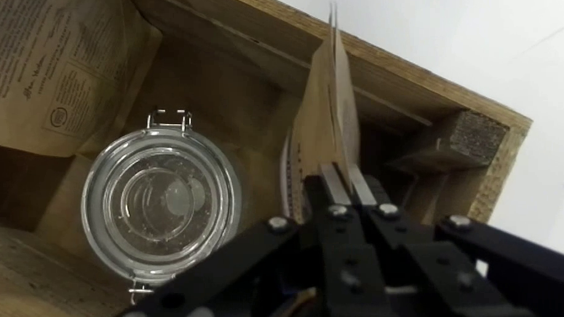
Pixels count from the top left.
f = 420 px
3D distance between the point at <320, 6> and the point at <352, 193> (inches) = 10.4
proximity winner the point at <352, 193> vs the point at <251, 134> = point at <352, 193>
closest between the point at <102, 9> and the point at <320, 6> = point at <102, 9>
which farther the point at <326, 98> or the point at <91, 112> = point at <91, 112>
depth reading for the point at <196, 281> (inches) = 3.8
the point at <326, 98> to the point at <196, 281> straight line (inches) = 4.2
